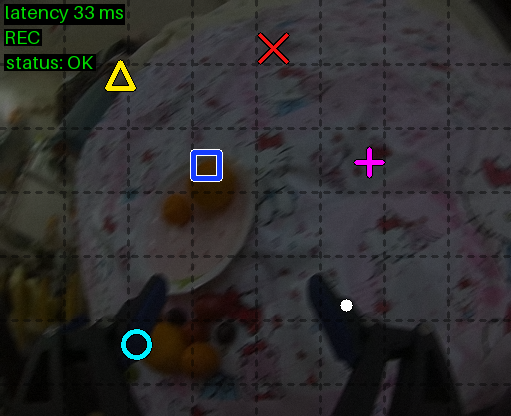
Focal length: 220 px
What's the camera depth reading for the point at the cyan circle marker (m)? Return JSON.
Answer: {"estimate_m": 0.063}
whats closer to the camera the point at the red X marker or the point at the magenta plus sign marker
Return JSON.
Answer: {"estimate": "point at the magenta plus sign marker"}
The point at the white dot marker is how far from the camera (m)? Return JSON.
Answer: {"estimate_m": 0.081}
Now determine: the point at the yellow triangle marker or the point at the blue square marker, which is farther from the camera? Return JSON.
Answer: {"estimate": "point at the yellow triangle marker"}
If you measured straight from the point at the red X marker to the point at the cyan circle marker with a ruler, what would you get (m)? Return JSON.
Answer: {"estimate_m": 0.487}
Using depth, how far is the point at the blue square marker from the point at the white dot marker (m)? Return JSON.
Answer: {"estimate_m": 0.221}
